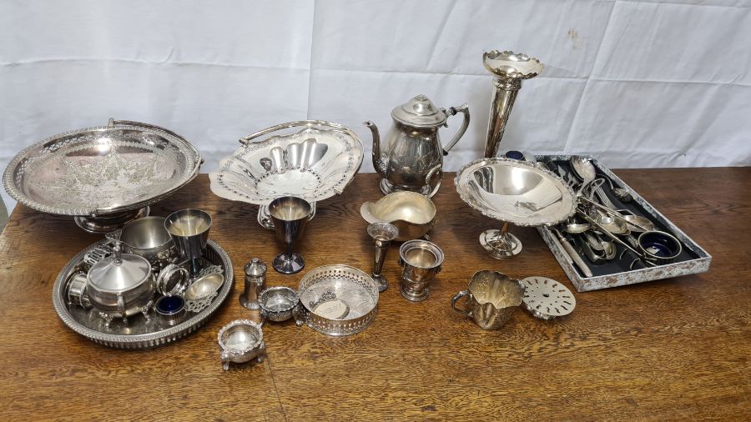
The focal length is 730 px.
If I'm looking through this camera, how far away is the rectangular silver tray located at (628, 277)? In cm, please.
Estimated at 125.6cm.

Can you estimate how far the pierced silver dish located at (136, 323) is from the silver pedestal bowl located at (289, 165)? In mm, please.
433mm or so.

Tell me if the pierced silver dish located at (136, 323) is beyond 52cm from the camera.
Yes

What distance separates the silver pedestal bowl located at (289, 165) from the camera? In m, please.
It's about 1.388m away.

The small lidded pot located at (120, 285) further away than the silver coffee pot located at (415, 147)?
No

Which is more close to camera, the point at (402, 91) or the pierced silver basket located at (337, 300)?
The pierced silver basket located at (337, 300), by the look of it.

